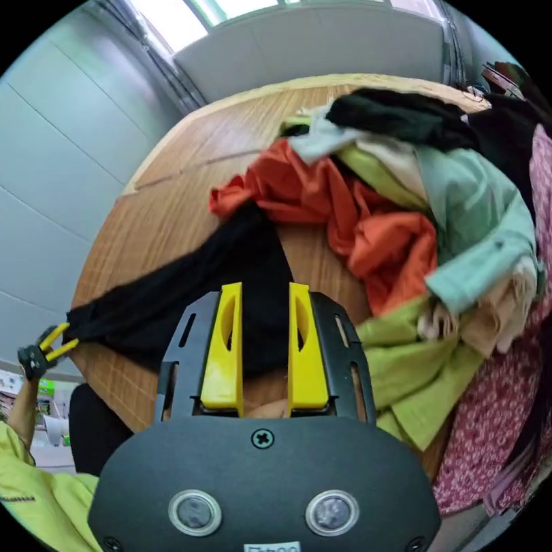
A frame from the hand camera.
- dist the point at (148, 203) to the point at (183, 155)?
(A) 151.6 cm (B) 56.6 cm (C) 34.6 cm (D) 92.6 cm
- (C)
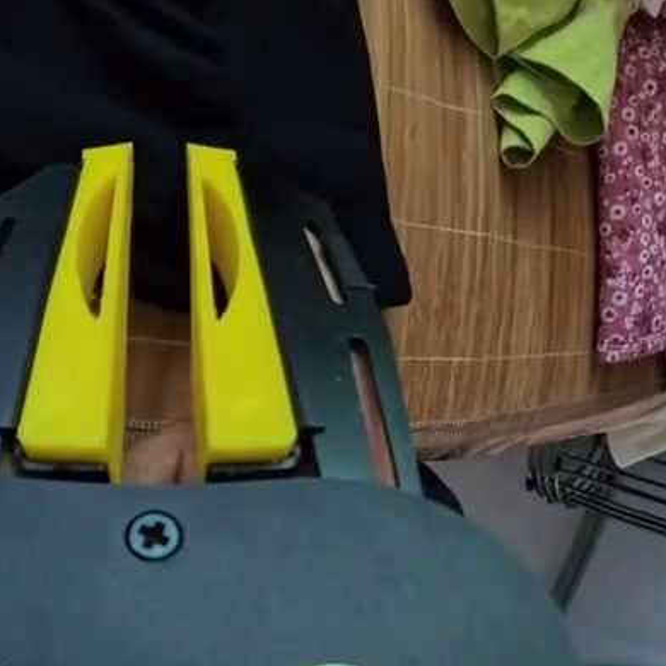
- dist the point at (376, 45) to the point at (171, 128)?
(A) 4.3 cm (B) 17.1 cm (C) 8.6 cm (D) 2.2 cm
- (B)
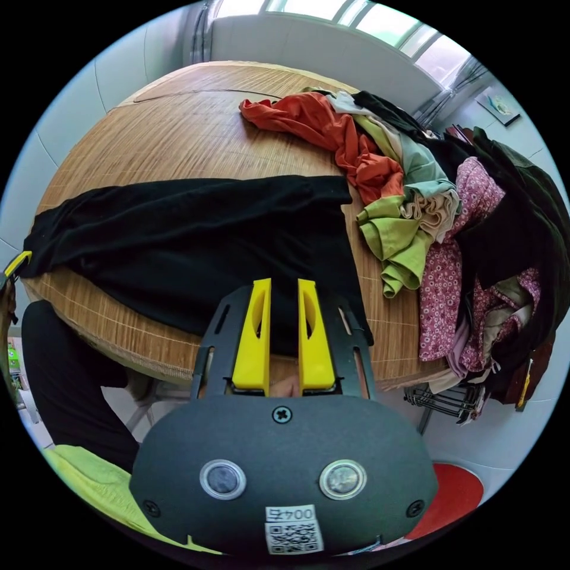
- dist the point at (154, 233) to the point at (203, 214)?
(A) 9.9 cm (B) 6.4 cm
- (A)
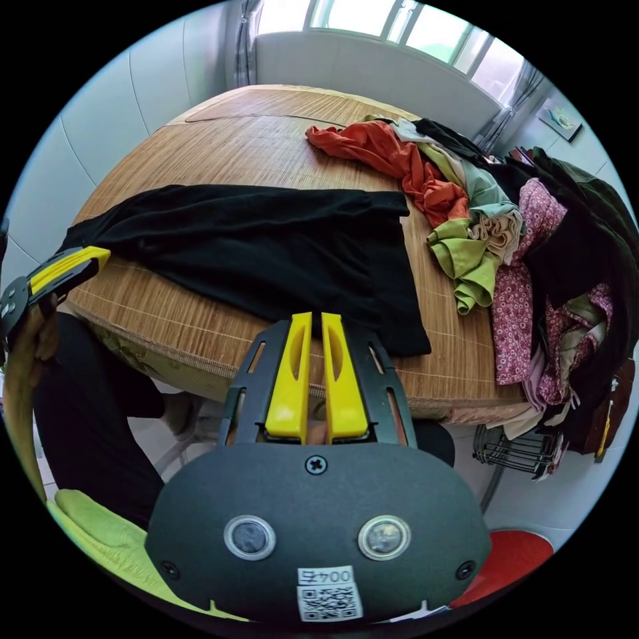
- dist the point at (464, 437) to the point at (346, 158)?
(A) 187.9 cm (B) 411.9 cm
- (A)
